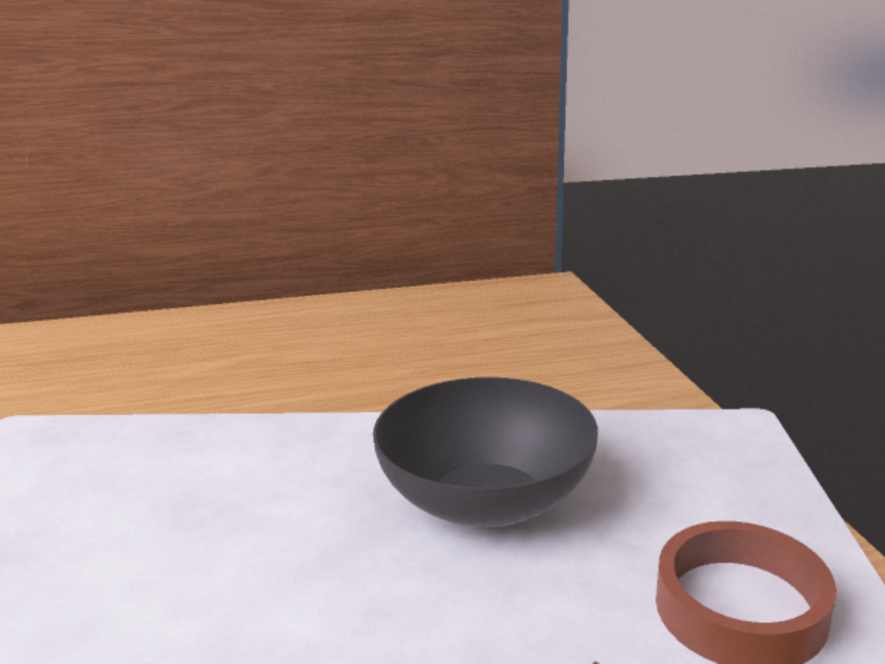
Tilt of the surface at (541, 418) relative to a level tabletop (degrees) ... 61
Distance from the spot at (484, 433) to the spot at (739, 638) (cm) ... 24.1
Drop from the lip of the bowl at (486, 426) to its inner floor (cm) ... 5.0
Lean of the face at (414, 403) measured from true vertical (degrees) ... 9
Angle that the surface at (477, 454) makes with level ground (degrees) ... 36
